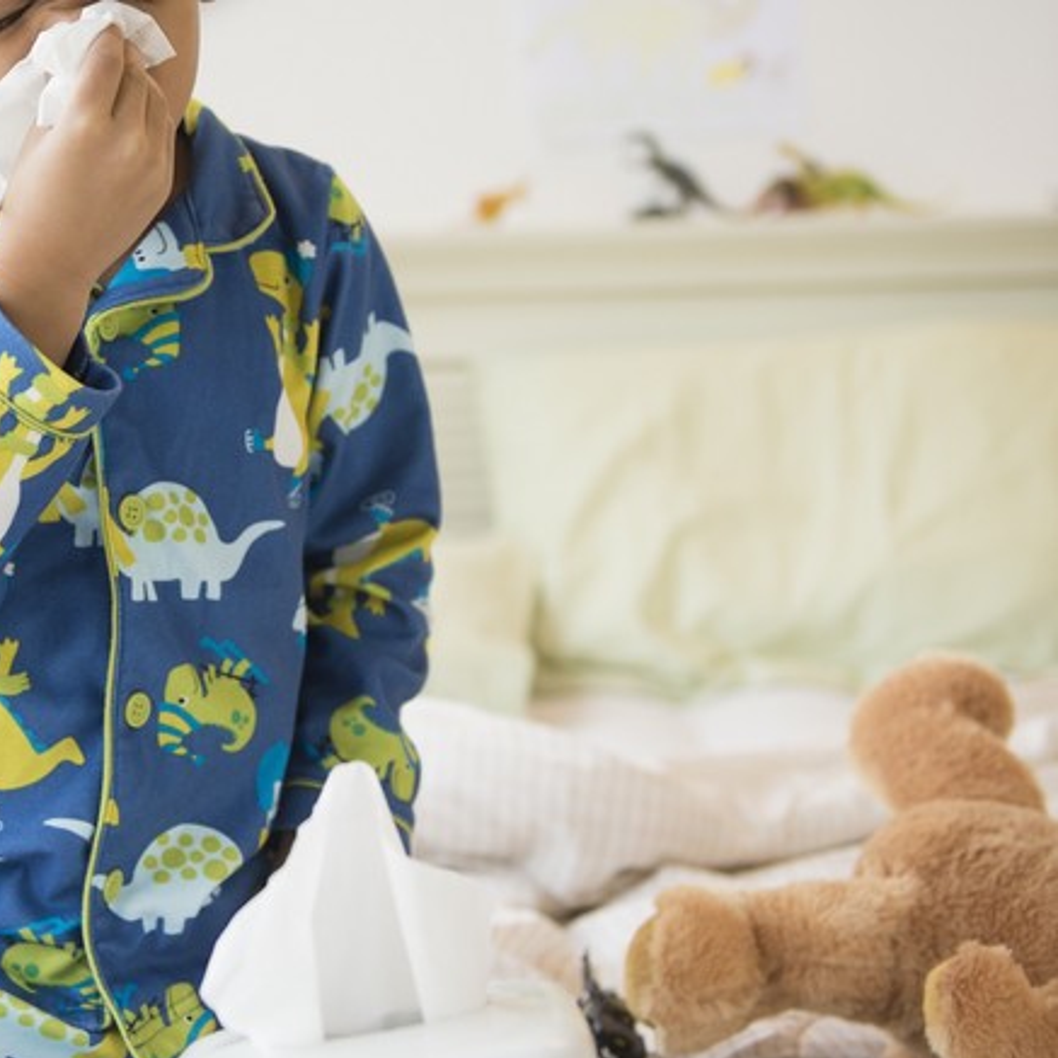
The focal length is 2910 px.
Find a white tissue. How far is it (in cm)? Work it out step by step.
Location: (349, 933)
Opposite edges: (214, 1010), (456, 875)
Span in pixels = √((456 - 214)² + (1010 - 875)²) = 277 px
Physical span ≈ 10.7 cm
Distance = focal length × physical span / span in pixels = 2910 × 10.7 / 277 = 112.4 cm
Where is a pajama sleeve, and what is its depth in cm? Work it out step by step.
Location: (364, 529)
Opposite edges: (340, 185), (403, 834)
Span in pixels = √((403 - 340)² + (834 - 185)²) = 652 px
Physical span ≈ 32.5 cm
Distance = focal length × physical span / span in pixels = 2910 × 32.5 / 652 = 145.1 cm
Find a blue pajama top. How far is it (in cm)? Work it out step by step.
Location: (81, 565)
Opposite edges: (59, 1015), (197, 107)
Span in pixels = √((197 - 59)² + (1015 - 107)²) = 918 px
Physical span ≈ 42.0 cm
Distance = focal length × physical span / span in pixels = 2910 × 42.0 / 918 = 133.1 cm
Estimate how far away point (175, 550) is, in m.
1.340
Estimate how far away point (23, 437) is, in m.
1.215
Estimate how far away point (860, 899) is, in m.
1.404
